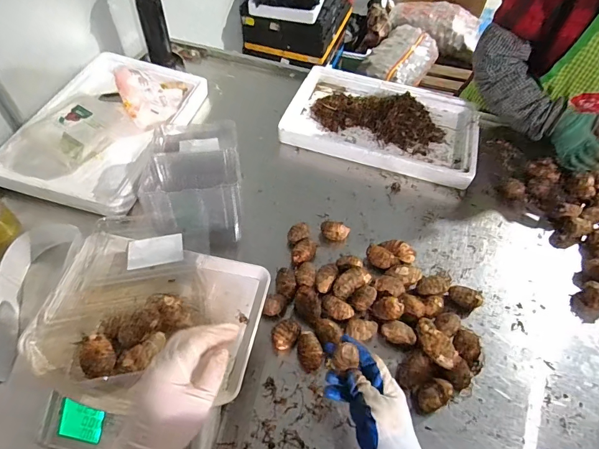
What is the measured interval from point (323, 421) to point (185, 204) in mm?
407

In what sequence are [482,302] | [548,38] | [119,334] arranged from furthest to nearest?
[548,38]
[482,302]
[119,334]

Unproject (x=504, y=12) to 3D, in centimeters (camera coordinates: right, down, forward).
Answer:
(45.5, -47.2, 83.8)

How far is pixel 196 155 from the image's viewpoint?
73.9 cm

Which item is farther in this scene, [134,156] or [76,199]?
[134,156]

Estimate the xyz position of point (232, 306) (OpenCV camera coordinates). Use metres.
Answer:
(-0.098, 0.121, 0.550)

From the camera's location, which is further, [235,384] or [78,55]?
[78,55]

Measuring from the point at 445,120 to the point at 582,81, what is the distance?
29.4 centimetres

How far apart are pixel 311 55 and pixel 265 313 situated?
4.893ft

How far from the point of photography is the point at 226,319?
0.537 meters

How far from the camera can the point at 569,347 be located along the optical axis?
0.684 m

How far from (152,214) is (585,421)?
0.787m

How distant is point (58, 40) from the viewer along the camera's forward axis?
886 millimetres

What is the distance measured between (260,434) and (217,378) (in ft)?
0.867

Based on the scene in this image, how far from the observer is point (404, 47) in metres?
2.221

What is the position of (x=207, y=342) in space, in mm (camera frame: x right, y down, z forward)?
(-86, 110, 350)

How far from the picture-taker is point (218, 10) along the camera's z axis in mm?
1635

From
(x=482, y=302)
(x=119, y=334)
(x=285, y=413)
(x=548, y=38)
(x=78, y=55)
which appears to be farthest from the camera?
(x=78, y=55)

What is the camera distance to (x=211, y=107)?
104.2cm

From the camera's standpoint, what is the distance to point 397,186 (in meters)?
0.878

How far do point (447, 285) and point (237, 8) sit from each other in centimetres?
160.9

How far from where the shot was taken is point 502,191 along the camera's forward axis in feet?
2.848

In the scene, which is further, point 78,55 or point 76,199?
point 78,55
